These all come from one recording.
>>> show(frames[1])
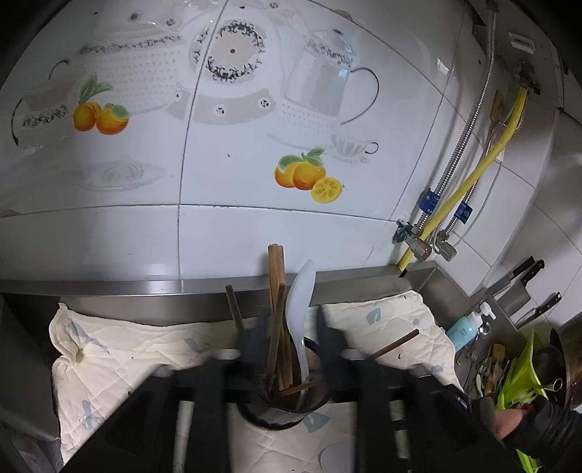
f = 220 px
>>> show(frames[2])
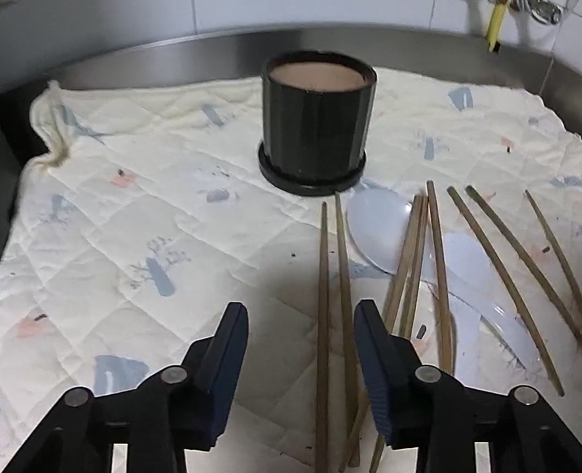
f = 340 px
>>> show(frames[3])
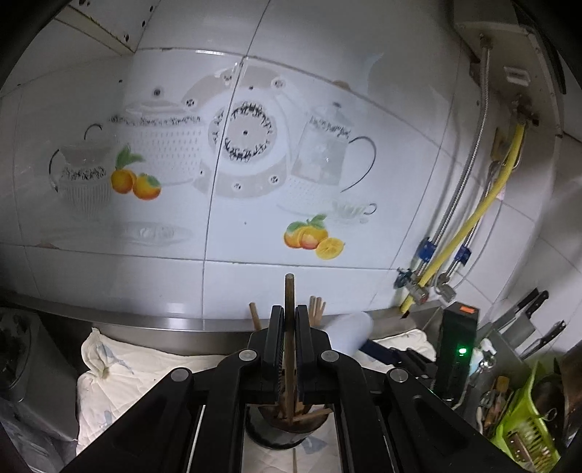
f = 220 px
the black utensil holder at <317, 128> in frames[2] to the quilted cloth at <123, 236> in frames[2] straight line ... 0.20 m
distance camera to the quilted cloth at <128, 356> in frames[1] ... 0.24 m
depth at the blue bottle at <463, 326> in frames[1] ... 0.42 m
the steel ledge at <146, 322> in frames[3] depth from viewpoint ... 0.28 m
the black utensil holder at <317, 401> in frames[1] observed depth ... 0.21 m
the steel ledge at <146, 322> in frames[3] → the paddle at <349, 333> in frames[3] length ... 0.29 m
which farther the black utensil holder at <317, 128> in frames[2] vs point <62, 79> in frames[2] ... point <62, 79> in frames[2]
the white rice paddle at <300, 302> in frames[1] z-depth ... 0.23 m
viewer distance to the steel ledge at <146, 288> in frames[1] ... 0.24 m
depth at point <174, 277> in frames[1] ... 0.27 m
